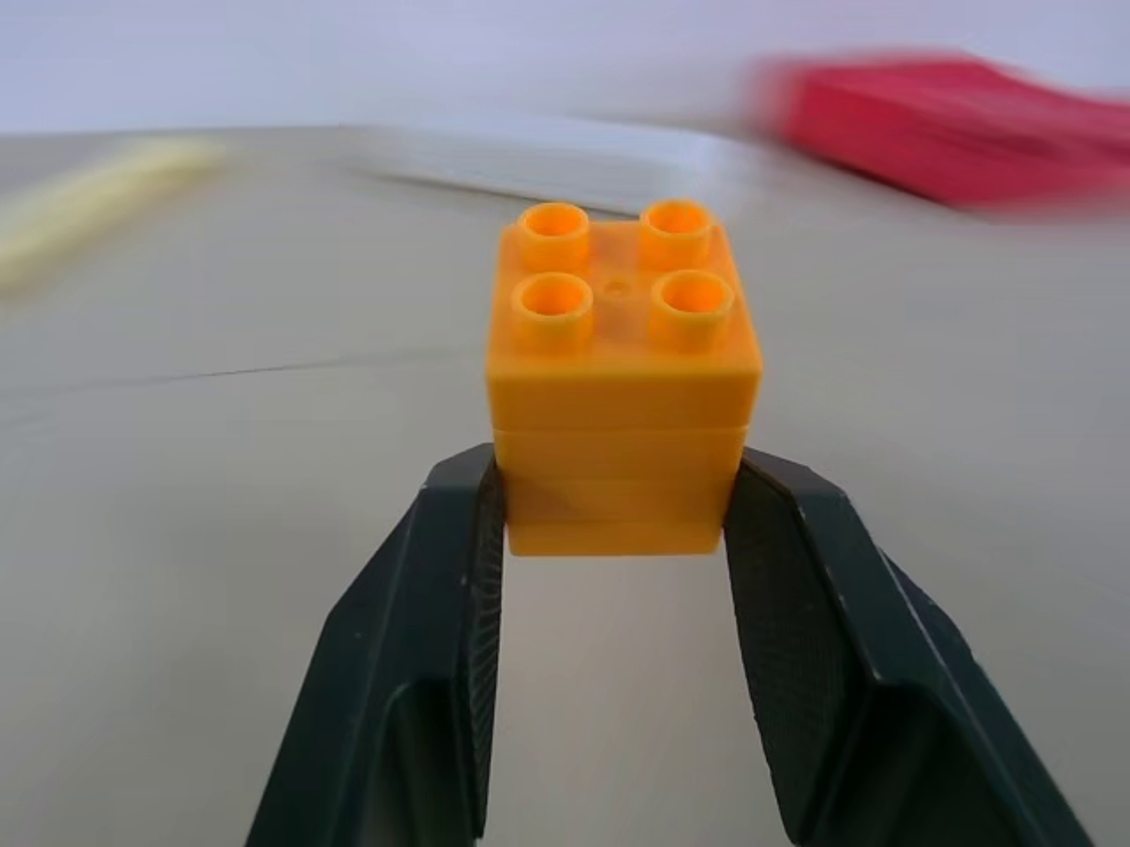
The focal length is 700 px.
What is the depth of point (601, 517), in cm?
9.4
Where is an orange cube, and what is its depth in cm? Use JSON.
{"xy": [624, 376], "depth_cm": 7.9}
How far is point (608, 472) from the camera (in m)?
0.089
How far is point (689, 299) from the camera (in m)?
0.084
